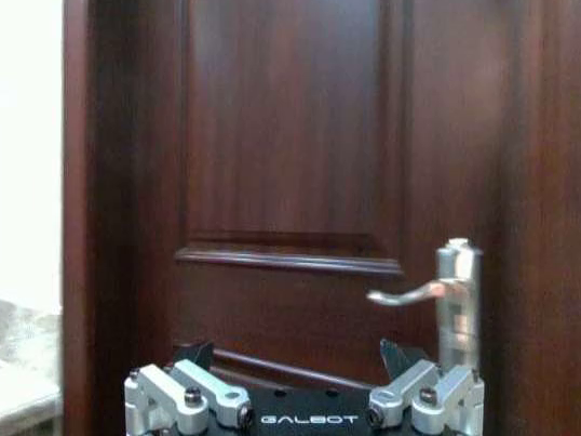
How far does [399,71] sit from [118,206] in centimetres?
57.3

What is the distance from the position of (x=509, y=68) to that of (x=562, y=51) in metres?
0.07

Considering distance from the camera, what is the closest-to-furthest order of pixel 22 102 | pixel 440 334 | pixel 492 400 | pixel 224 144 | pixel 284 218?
pixel 492 400 → pixel 440 334 → pixel 284 218 → pixel 224 144 → pixel 22 102

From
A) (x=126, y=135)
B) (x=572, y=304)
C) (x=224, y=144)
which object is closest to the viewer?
(x=572, y=304)

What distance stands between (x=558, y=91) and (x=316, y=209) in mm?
322

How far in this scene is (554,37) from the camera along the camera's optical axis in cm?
33.2

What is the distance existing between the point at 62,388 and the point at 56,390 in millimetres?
23

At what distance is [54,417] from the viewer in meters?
0.67

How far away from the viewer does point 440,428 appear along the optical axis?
12.2cm

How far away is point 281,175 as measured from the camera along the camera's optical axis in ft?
1.96

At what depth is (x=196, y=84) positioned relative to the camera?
0.69 m

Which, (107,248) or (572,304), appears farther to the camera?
(107,248)

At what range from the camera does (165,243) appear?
717 mm

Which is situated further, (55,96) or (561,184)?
(55,96)

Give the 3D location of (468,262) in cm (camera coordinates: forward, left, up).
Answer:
(45.6, -22.8, -4.3)

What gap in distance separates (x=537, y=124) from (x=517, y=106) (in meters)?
0.04

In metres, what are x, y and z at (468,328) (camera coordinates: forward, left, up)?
(0.452, -0.227, -0.106)

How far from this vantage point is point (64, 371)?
67.1cm

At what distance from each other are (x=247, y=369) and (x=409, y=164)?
0.38 metres

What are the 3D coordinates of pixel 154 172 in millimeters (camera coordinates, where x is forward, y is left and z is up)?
(737, 290, 73)

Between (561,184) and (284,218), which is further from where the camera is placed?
(284,218)

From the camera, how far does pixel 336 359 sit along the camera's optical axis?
0.55m

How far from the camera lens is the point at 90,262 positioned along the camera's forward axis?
66.8cm
